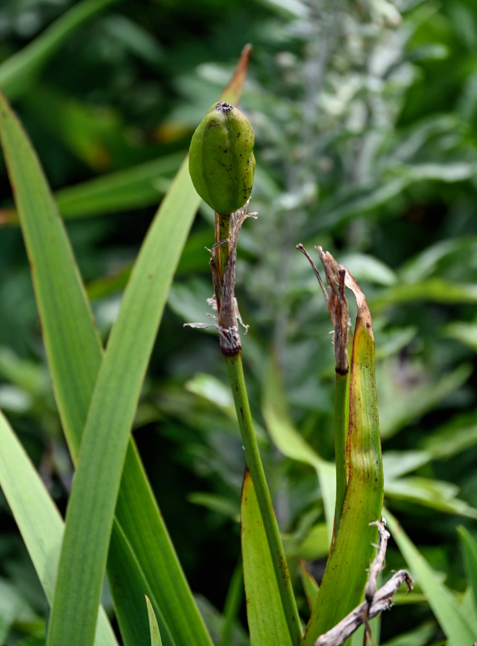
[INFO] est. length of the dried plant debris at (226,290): 5.2 cm
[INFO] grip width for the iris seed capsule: 2.2 cm
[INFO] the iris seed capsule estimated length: 3.9 cm
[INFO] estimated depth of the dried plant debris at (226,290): 34.2 cm
